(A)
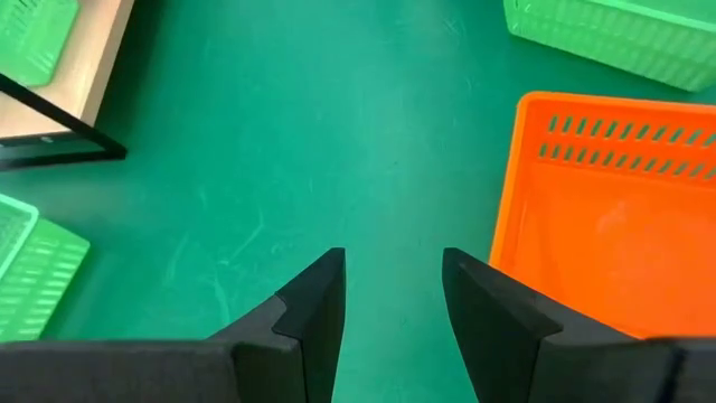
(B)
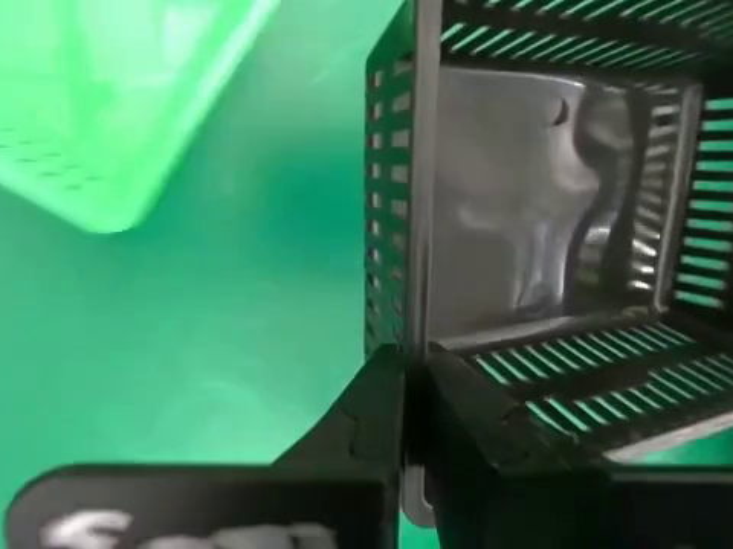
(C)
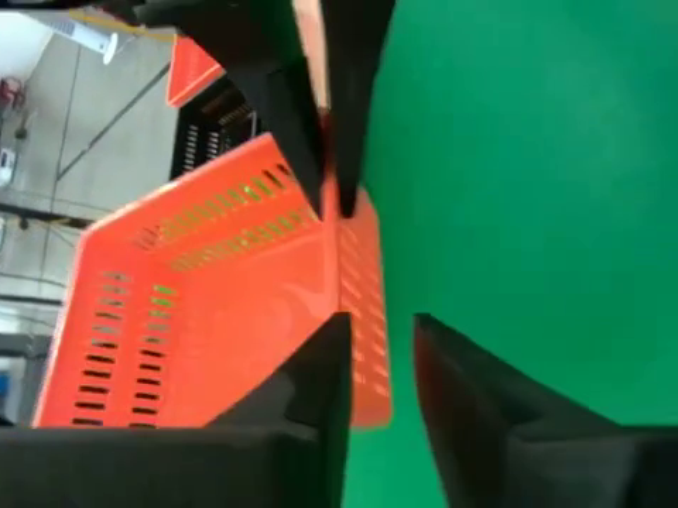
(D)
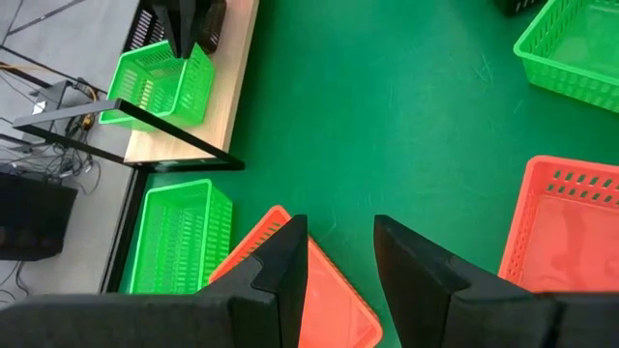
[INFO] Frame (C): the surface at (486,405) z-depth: 6.4 cm
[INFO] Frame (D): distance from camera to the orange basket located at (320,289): 32.6 cm
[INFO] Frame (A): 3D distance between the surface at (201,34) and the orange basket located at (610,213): 37.4 cm
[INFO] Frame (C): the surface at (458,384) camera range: 7.5 cm
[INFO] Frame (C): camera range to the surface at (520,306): 30.5 cm
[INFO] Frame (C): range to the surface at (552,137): 31.1 cm
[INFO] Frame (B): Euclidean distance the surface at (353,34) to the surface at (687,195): 16.4 cm
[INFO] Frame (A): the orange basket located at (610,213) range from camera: 21.1 cm
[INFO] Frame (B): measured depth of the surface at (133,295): 20.2 cm
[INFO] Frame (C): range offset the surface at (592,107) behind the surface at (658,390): 5.4 cm
